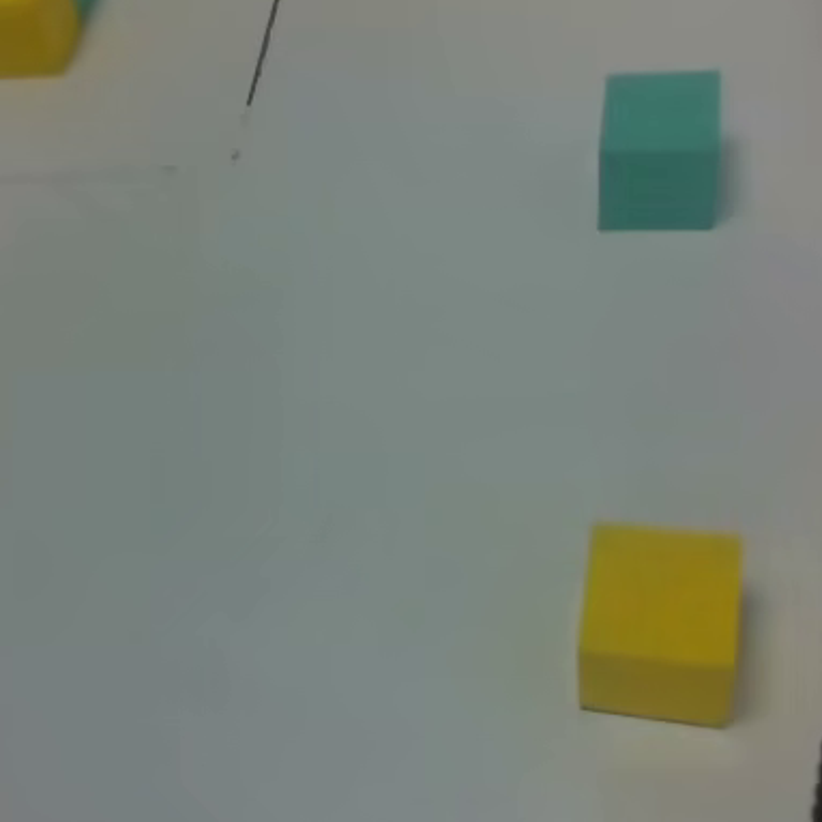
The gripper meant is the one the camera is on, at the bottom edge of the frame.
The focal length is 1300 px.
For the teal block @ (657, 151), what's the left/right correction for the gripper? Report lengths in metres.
0.133 m right.
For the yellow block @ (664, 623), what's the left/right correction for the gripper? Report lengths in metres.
0.103 m right.
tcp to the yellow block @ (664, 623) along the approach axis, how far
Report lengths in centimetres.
20.6 cm.
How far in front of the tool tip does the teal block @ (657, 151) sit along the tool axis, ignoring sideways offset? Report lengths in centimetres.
35.5 cm.
